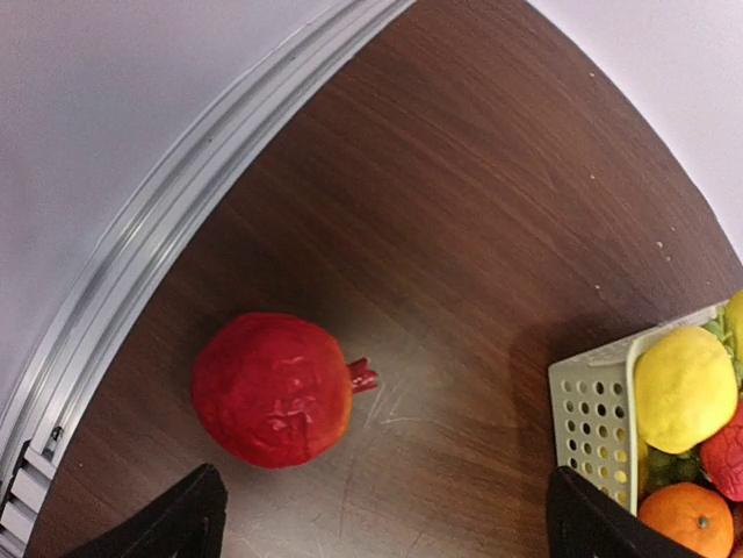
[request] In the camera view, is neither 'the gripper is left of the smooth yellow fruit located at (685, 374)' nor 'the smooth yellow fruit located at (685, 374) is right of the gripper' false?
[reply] yes
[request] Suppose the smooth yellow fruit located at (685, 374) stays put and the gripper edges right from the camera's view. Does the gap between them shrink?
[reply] yes
